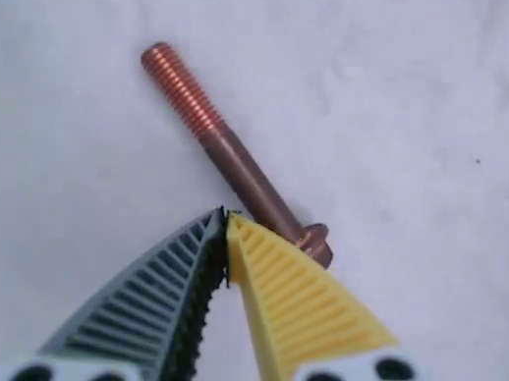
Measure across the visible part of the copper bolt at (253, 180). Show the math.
True span ≈ 8.0 cm
Opposite edges: (143, 52), (327, 266)
Span in the image = √((327 - 143)² + (266 - 52)²) = 282 px
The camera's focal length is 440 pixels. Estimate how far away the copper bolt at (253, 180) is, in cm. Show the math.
Depth = focal length × true span / span in the image = 440 × 8.0 / 282 = 12.5 cm
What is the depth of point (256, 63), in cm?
12.4
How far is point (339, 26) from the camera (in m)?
0.120
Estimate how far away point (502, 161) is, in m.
0.123
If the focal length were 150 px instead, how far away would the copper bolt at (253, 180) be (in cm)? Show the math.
Depth = focal length × true span / span in the image = 150 × 8.0 / 282 = 4.3 cm
